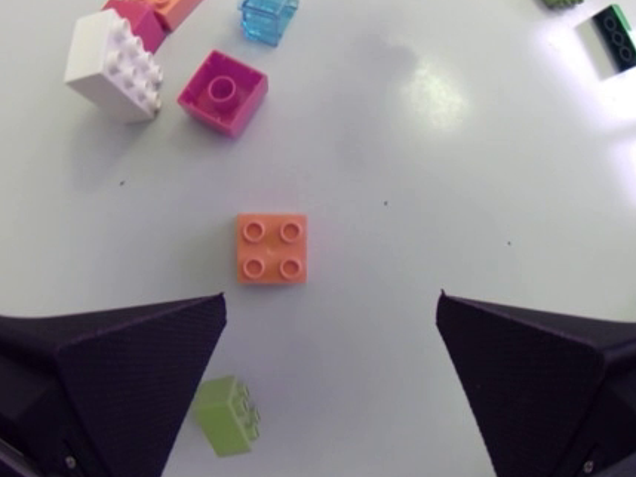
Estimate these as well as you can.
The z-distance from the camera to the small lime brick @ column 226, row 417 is 0.135 metres.
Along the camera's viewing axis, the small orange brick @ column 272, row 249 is 0.147 metres out.
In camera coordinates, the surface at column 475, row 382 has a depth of 0.083 metres.
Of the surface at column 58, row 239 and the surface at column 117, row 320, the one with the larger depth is the surface at column 58, row 239.
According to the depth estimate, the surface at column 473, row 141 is 0.175 metres from the camera.
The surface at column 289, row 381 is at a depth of 0.170 metres.
